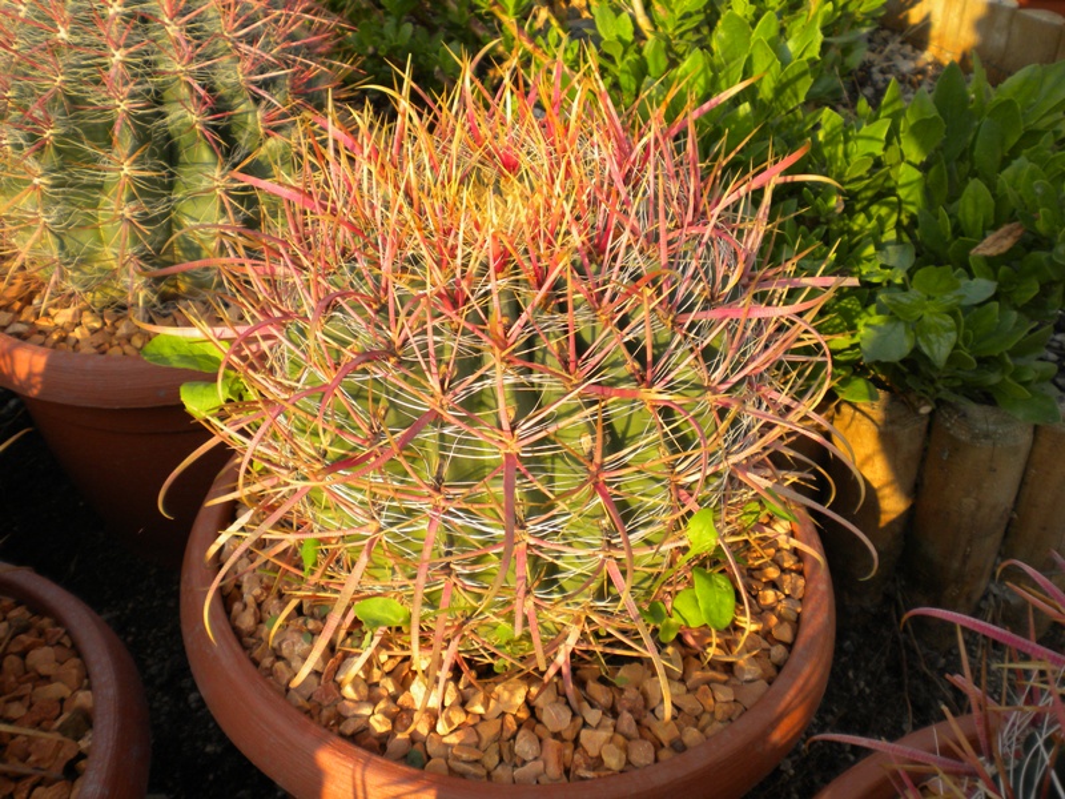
Prompt: I'd like to know the width of the cactus crown seen at <510, 370>.
Response: about 29.0 centimetres

